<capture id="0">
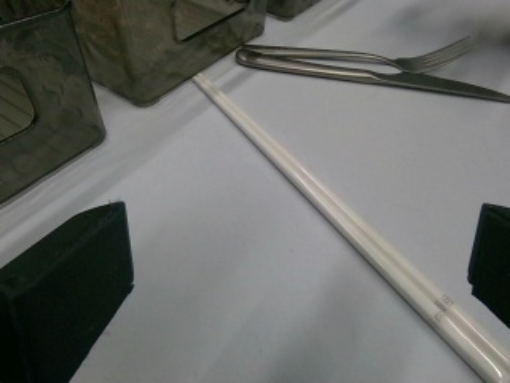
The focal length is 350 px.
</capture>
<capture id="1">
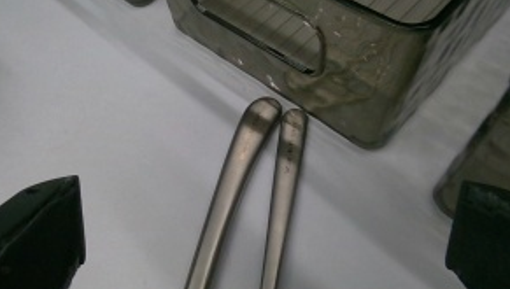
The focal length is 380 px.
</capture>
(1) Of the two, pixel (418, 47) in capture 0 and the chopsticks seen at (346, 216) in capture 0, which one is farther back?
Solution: pixel (418, 47) in capture 0
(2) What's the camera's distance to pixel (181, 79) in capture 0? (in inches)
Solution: 9.7
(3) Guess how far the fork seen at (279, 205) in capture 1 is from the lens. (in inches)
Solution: 6.9
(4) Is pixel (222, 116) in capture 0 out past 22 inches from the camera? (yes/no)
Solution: No.
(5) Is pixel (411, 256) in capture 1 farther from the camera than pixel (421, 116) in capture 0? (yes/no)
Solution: No.
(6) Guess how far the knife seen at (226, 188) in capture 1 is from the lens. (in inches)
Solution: 7.1
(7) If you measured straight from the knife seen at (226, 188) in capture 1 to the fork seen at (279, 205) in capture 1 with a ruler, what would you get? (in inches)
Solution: 1.0
